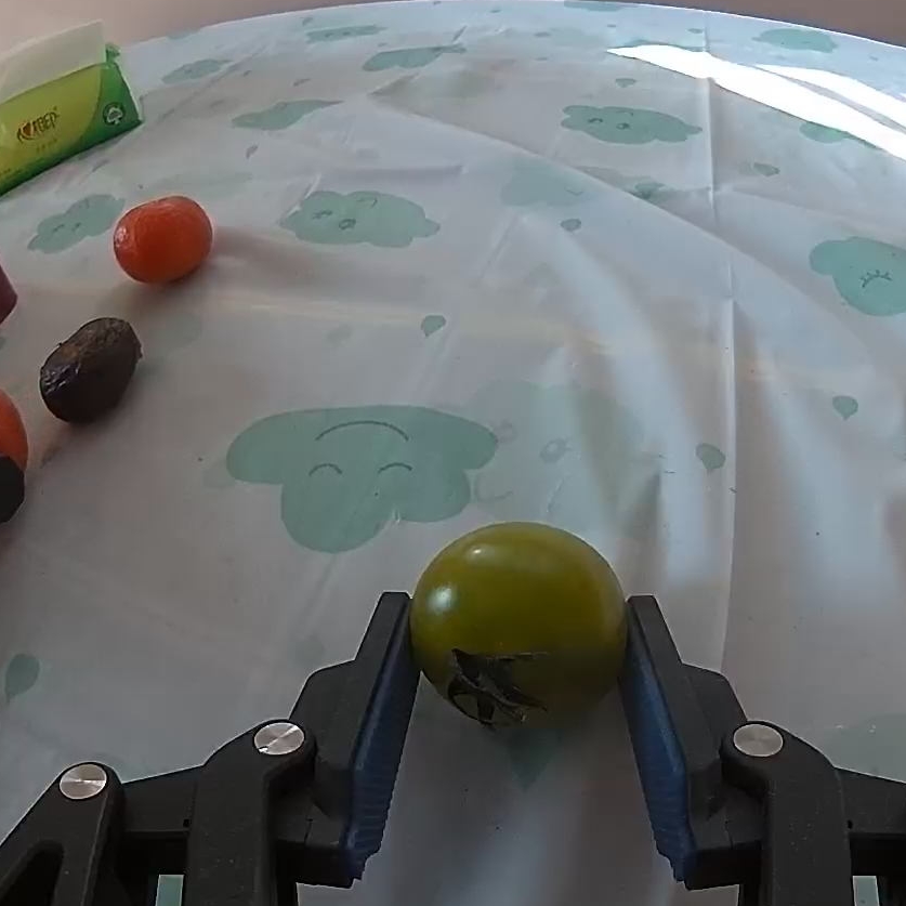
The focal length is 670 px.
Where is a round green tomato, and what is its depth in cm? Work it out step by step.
Position in the image: (521, 607)
Endpoints: (410, 624), (625, 624)
Apparent size = 625 - 410 = 215 px
Physical size ≈ 3.5 cm
Distance = focal length * physical size / apparent size = 670 * 3.5 / 215 = 10.9 cm
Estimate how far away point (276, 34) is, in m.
0.465
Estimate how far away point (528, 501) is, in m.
0.151
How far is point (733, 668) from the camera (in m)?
0.120
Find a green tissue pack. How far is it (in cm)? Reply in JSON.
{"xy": [52, 100], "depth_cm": 30.7}
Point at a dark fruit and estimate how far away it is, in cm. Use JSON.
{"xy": [88, 373], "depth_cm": 16.4}
